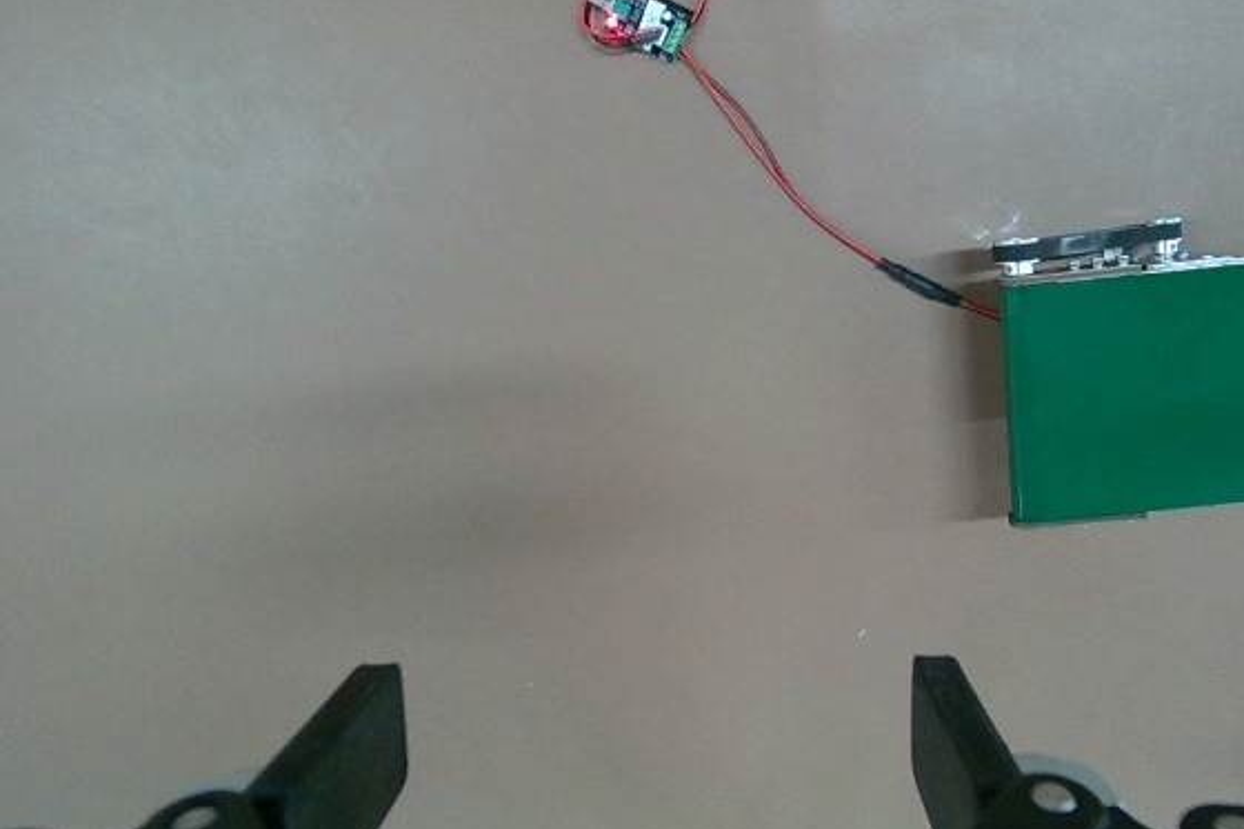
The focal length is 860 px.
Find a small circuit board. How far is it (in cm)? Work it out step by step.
Location: (654, 21)
Endpoints: (611, 2), (682, 38)
Span in pixels = √((682 - 611)² + (38 - 2)²) = 80 px
Physical span ≈ 5.1 cm
Distance from the camera = focal length × physical span / span in pixels = 860 × 5.1 / 80 = 54.8 cm
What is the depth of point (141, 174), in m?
0.580
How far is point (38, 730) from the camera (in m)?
0.660
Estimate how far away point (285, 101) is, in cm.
56.8
